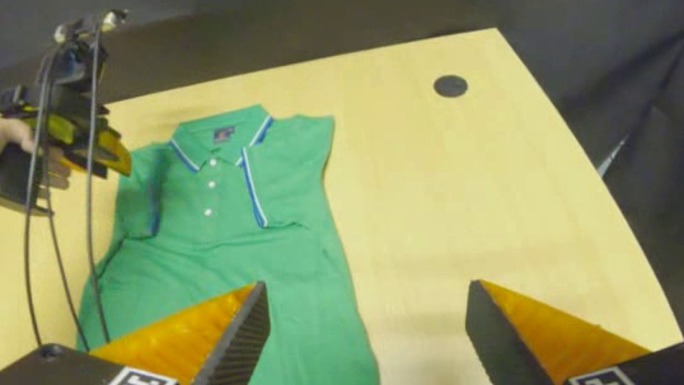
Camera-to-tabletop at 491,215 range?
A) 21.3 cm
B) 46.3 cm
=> B
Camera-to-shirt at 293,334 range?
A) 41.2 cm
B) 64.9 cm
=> A
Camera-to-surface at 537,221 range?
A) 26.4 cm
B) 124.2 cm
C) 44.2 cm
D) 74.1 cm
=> C
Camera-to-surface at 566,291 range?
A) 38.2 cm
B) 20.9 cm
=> A
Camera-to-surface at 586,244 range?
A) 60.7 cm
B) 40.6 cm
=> B
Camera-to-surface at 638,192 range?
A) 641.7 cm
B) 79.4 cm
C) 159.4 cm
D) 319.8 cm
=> B
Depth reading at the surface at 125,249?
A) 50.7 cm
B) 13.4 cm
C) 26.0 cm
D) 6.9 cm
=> A
